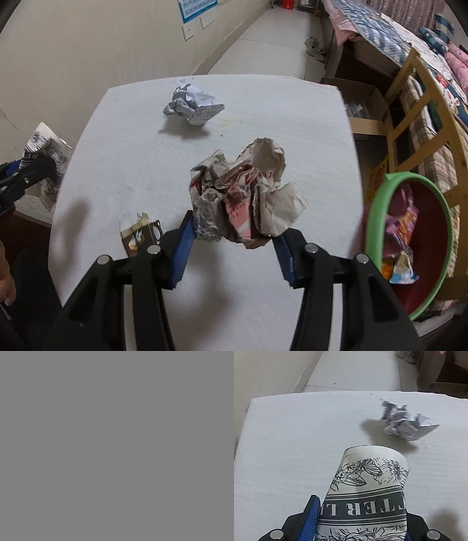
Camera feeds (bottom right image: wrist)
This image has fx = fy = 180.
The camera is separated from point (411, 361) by 1288 mm.
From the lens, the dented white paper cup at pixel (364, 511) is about 92 mm away.
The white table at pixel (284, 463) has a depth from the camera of 276 mm.
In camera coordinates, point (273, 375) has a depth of 655 mm.
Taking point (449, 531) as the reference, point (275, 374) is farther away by 435 mm.
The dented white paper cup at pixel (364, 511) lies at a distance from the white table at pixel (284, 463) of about 216 mm.
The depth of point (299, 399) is 353 mm.
